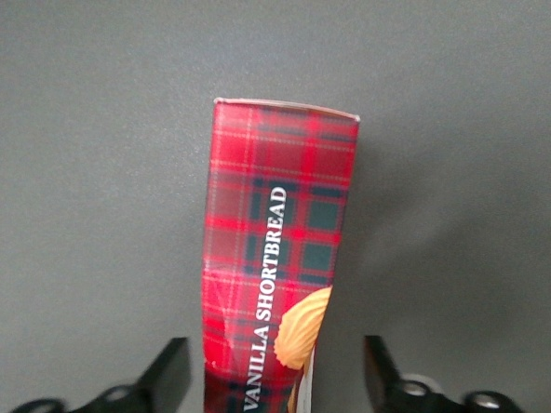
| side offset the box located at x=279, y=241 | Right by 0.2 inches. |
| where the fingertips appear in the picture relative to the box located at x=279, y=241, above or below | Below. |
